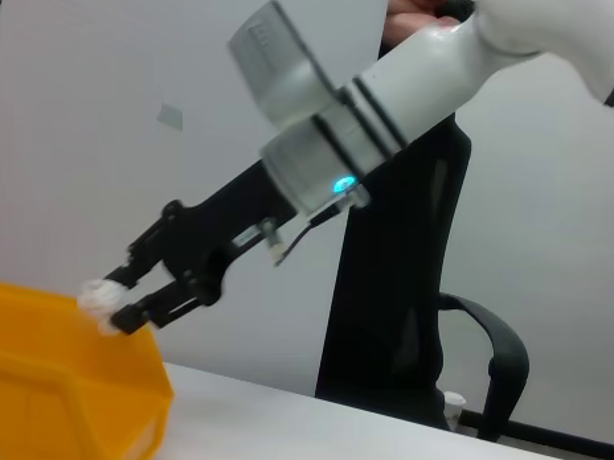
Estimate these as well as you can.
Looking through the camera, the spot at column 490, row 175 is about 251.1 centimeters away.
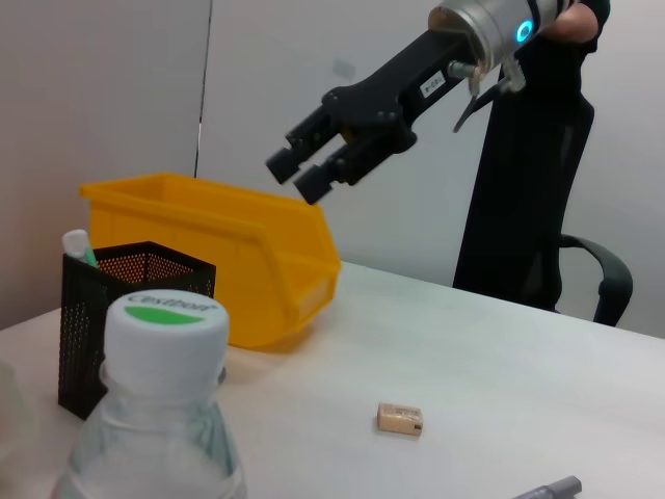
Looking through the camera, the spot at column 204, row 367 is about 16.1 centimeters away.
